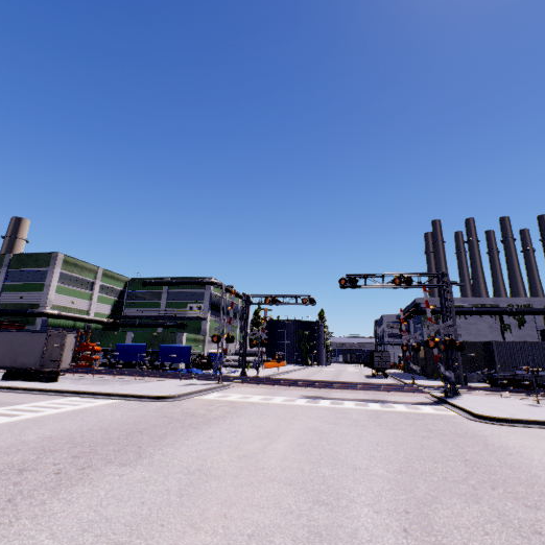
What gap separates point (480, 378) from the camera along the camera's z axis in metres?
41.4

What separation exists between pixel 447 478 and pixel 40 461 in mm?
9479

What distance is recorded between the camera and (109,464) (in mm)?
8283

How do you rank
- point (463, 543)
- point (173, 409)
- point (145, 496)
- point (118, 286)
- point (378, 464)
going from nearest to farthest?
1. point (463, 543)
2. point (145, 496)
3. point (378, 464)
4. point (173, 409)
5. point (118, 286)

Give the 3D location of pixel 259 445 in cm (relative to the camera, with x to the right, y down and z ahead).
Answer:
(-38, 512, 1035)

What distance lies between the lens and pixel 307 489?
7.11 meters

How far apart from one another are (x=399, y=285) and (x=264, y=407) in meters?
14.6

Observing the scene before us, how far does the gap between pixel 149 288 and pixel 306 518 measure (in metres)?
59.3

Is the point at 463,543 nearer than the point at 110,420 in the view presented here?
Yes

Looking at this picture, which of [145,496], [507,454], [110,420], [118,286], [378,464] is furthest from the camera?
[118,286]

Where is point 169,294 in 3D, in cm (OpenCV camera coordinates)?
(-1811, 388, 5971)

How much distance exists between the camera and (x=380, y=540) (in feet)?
17.2

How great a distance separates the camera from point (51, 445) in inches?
382

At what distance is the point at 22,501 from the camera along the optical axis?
20.3 feet

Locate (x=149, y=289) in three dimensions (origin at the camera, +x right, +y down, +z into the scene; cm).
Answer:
(-2197, 301, 6068)

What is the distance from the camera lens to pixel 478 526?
5740mm

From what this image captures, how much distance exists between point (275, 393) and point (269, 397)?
8.52 feet

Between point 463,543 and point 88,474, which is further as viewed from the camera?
point 88,474

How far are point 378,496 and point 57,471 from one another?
6813 millimetres

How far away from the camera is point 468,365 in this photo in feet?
148

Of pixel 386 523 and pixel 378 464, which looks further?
pixel 378 464

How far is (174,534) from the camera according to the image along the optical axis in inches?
207

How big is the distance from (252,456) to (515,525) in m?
5.72
